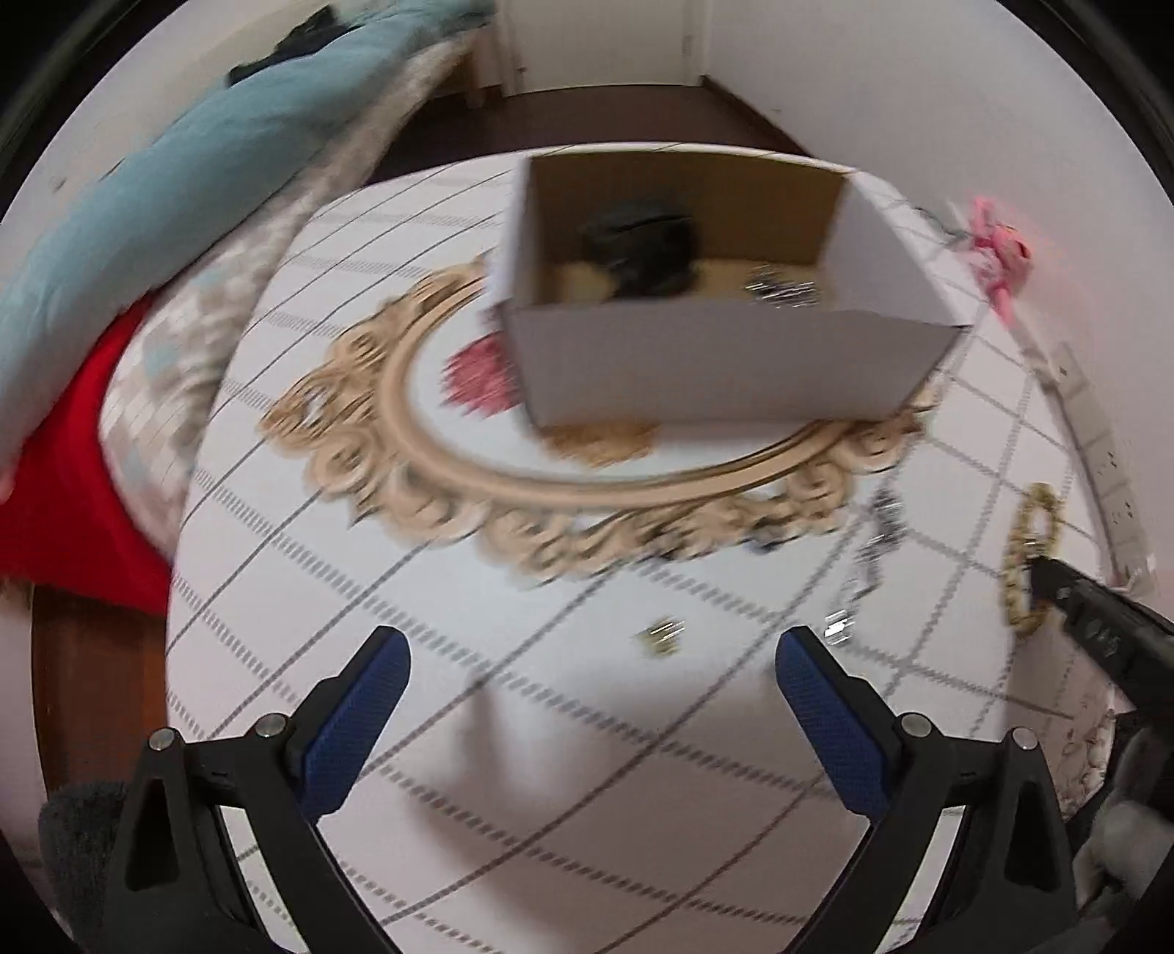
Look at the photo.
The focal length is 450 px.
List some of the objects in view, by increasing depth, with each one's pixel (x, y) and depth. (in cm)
1. white cardboard box: [883, 322]; 12.2 cm
2. silver chain jewelry: [886, 508]; 16.6 cm
3. black cloth: [647, 247]; 17.9 cm
4. silver chain jewelry: [766, 283]; 21.2 cm

